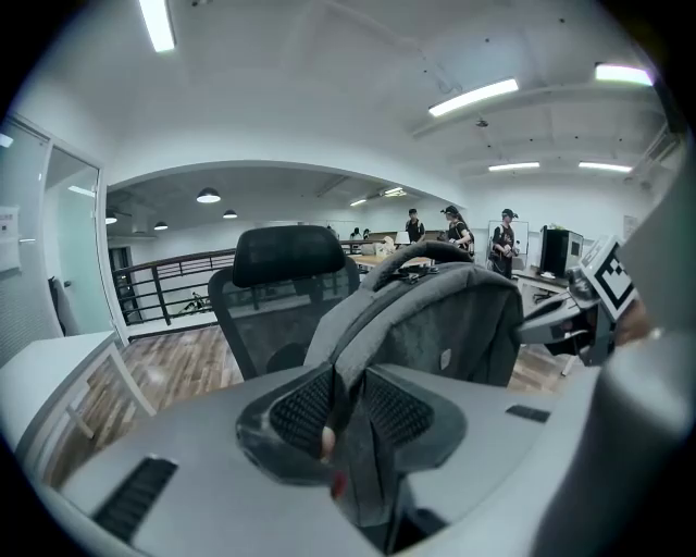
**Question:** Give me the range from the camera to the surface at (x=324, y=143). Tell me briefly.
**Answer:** Estimated at 2.12 metres.

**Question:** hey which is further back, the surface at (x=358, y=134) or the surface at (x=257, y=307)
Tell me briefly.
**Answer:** That's the surface at (x=358, y=134).

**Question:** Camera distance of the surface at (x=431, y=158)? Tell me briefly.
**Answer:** The camera is 3.30 metres from the surface at (x=431, y=158).

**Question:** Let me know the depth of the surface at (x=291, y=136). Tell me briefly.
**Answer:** Somewhere near 1.87 metres.

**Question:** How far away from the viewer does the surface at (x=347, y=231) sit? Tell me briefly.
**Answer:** Maybe 5.30 metres.

